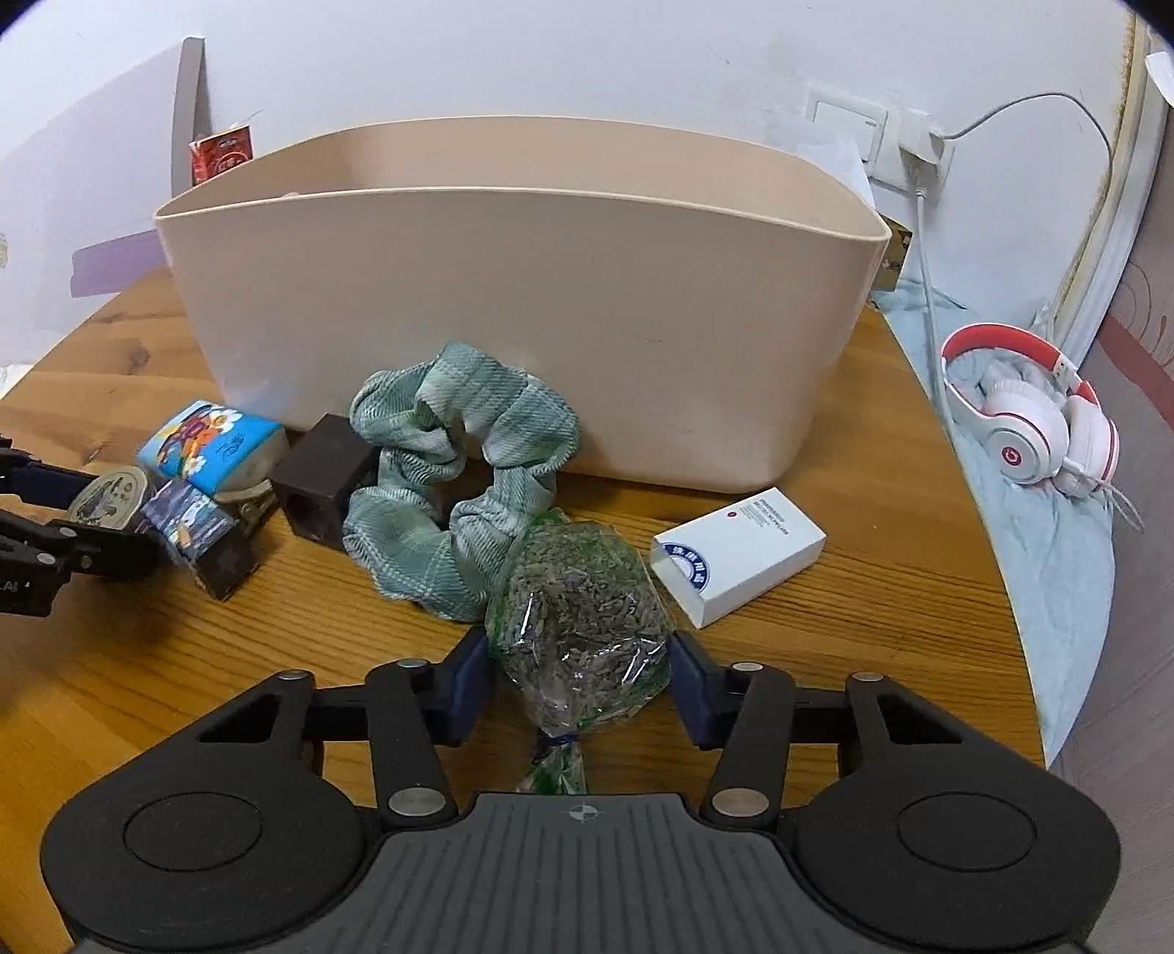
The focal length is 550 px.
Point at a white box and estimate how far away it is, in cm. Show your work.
Location: (723, 558)
Edges: (715, 510), (762, 592)
Size in pixels = √((762 − 715)² + (592 − 510)²) = 95 px
Actual size ≈ 3.3 cm
Distance from the camera = focal length × actual size ÷ size in pixels = 550 × 3.3 ÷ 95 = 19.1 cm
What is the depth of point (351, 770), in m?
0.132
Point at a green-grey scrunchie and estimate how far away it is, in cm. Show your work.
Location: (527, 432)
Edges: (384, 594), (496, 360)
Size in pixels = √((496 − 384)² + (594 − 360)²) = 259 px
Actual size ≈ 7.7 cm
Distance from the camera = focal length × actual size ÷ size in pixels = 550 × 7.7 ÷ 259 = 16.4 cm
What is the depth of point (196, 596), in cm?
16.7
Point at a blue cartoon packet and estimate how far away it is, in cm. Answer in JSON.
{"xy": [218, 448], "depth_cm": 19.1}
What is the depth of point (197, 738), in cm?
6.2
